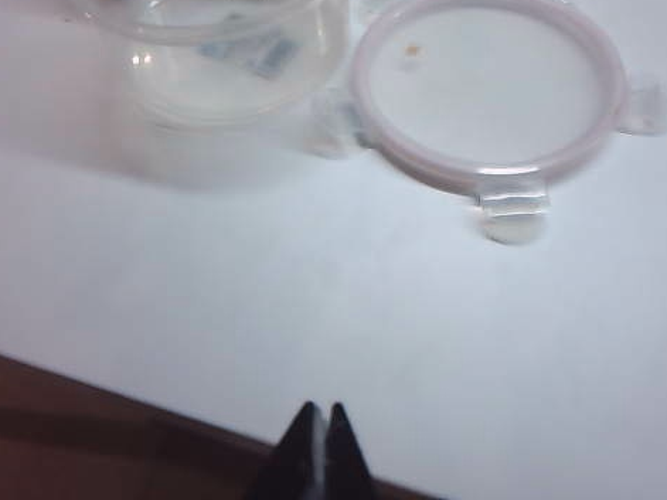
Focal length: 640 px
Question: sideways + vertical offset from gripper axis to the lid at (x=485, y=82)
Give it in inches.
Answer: right 2.6 inches; down 3.1 inches

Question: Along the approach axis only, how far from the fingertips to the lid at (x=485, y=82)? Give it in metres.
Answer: 0.285 metres

